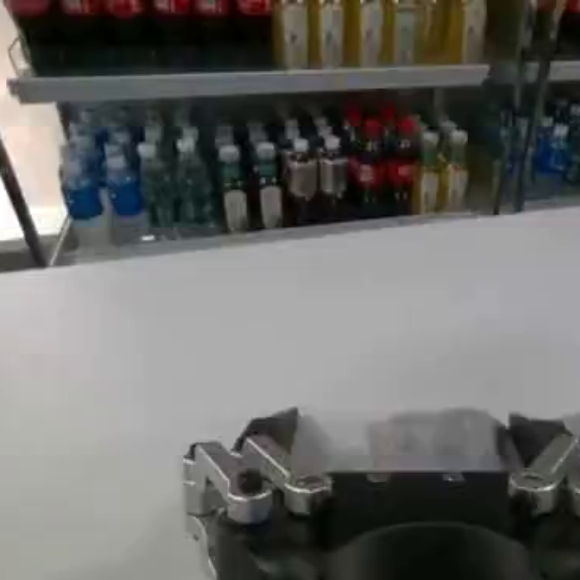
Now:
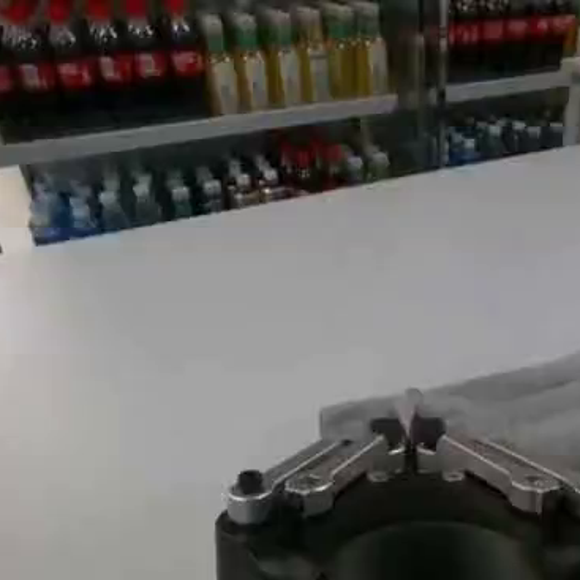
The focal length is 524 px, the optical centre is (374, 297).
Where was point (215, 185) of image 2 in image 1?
[269, 148]
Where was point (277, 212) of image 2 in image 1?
[382, 249]
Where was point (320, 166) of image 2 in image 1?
[389, 139]
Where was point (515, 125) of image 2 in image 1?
out of view
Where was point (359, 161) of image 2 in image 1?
[435, 138]
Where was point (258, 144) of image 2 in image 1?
[322, 103]
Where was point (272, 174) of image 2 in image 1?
[334, 143]
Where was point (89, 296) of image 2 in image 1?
[103, 385]
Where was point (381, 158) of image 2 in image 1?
[459, 138]
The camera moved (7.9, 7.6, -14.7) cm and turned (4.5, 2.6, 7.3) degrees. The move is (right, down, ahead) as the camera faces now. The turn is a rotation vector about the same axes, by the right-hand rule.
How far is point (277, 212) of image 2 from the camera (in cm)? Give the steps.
Match in image 1: (382, 249)
Lens distortion: small
Without the rotation = (382, 249) rotated by (-4.5, -2.6, -7.3) degrees = (355, 291)
Shift in y = 291 - 212 = 79 px
Pixels from centre = 291 - 297 = -6 px
Depth = (focal length * move down - pixels from centre * move ahead) / shift = (524 * 7.6 - (-6) * (-14.7)) / 79 = (3982.4 - 88.2) / 79 = 3894.2 / 79 = 49.3 cm
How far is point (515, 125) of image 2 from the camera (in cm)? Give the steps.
Match in image 1: out of view, so can't triangulate
Estimated depth ~ 148.1 cm
